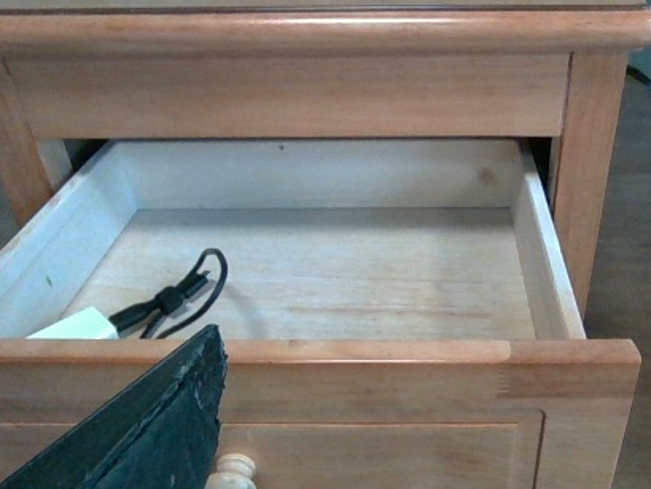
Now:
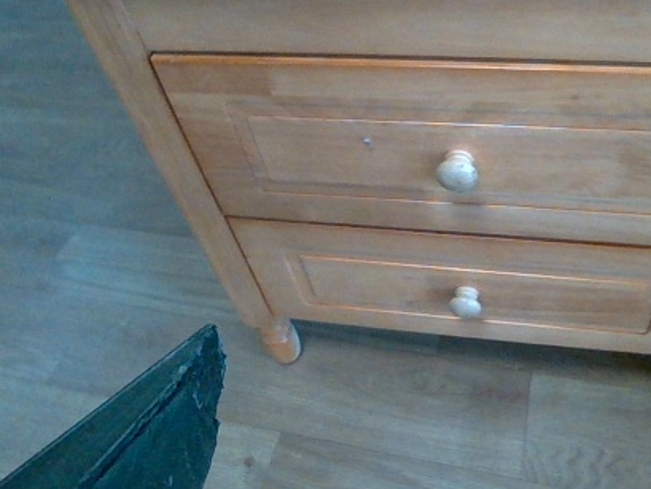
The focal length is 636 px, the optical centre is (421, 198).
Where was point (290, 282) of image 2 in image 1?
hidden
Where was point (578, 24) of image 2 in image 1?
[385, 106]
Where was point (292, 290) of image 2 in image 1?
hidden
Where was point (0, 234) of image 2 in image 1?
out of view
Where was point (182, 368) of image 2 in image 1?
on the gripper
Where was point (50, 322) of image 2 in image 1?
out of view
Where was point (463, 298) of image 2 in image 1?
hidden
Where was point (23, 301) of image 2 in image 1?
out of view
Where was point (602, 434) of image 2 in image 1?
out of view
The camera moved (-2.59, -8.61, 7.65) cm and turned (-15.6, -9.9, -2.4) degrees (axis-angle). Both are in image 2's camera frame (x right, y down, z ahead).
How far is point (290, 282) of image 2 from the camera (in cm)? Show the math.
Same point in image 1: hidden, so can't triangulate
Estimated depth: about 54.9 cm
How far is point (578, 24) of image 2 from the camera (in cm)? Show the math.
Same point in image 1: (385, 106)
Lens distortion: small
Without the rotation = (385, 106) rotated by (15.6, 9.9, 2.4) degrees = (506, -84)
Shift in y = -84 - 24 = -108 px
Pixels from centre = -84 - 198 = -282 px
Depth = (focal length * move down - pixels from centre * move ahead) / shift = (636 * (-8.61) - (-282) * 7.65) / (-108) = (-5475.96 - (-2157.3)) / (-108) = -3318.66 / (-108) = 30.7 cm
